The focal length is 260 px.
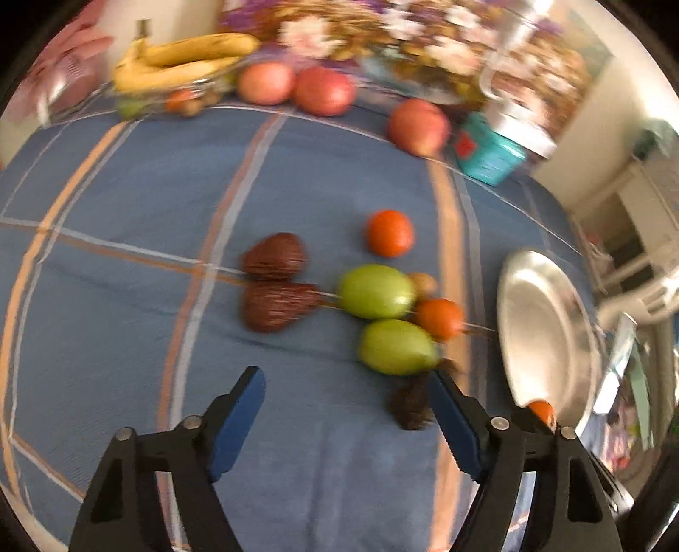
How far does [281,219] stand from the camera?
20.0cm

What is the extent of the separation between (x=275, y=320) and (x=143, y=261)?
0.392 ft

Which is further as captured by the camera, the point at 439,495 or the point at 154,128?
the point at 154,128

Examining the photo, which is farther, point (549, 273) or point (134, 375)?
point (549, 273)

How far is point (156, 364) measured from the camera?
135 millimetres

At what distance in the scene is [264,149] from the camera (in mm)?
222

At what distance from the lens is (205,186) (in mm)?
192

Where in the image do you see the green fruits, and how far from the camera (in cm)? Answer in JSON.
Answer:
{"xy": [376, 291], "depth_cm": 16.7}

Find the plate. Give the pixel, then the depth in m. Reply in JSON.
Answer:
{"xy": [548, 331], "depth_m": 0.252}

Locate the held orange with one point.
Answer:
(541, 411)

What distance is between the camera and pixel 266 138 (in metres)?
0.229

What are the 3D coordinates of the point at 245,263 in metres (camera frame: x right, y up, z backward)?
(-0.064, 0.023, -0.162)

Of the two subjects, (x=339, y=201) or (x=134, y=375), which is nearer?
(x=134, y=375)

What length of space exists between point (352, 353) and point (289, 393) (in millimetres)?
51

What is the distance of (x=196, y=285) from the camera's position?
0.533 ft

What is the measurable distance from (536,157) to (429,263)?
0.359 metres

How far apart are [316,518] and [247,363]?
0.383 ft

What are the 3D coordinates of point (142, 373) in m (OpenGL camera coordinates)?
(-0.133, -0.049, -0.130)

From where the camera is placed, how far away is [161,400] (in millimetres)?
129

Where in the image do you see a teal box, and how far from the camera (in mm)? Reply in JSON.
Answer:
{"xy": [488, 155], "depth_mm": 271}

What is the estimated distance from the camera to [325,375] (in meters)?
0.167
